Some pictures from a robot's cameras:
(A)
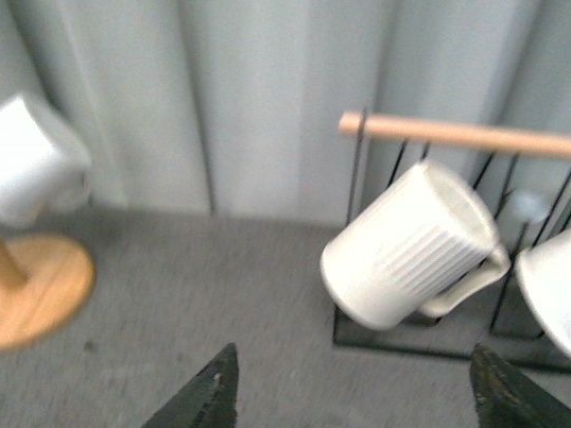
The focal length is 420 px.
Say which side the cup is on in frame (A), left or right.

right

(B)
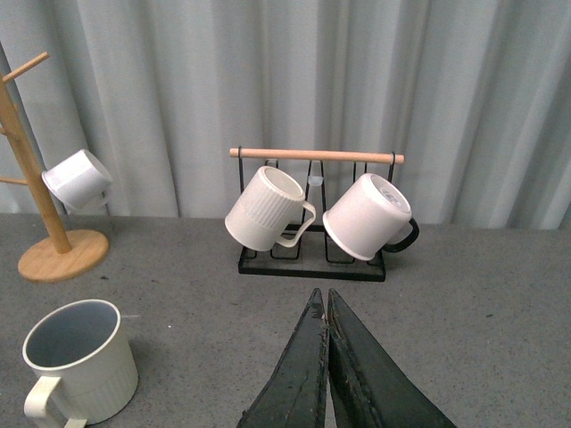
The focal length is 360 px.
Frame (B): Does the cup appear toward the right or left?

left

